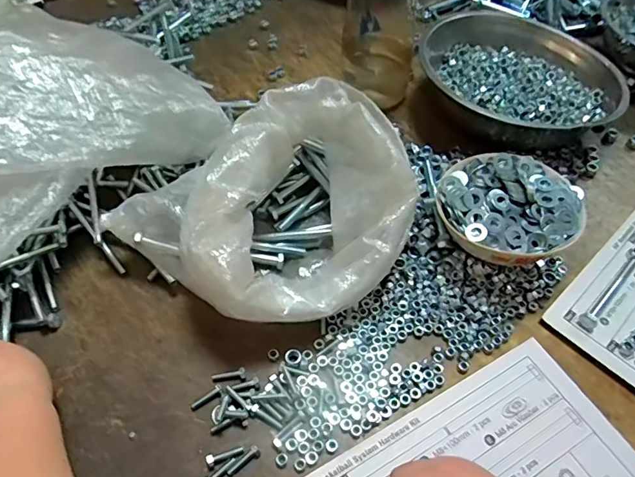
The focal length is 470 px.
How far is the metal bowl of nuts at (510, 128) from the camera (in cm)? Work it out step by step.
Opposite edges: (418, 47), (626, 111)
Actual span ≈ 28.1 cm
Span in the image = √((626 - 418)² + (111 - 47)²) = 218 px
Distance from the camera = focal length · actual span / span in the image = 470 · 28.1 / 218 = 60.6 cm
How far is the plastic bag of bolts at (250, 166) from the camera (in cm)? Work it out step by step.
Opposite edges: (185, 287), (395, 127)
Actual span ≈ 24.5 cm
Span in the image = √((395 - 185)² + (287 - 127)²) = 264 px
Distance from the camera = focal length · actual span / span in the image = 470 · 24.5 / 264 = 43.6 cm
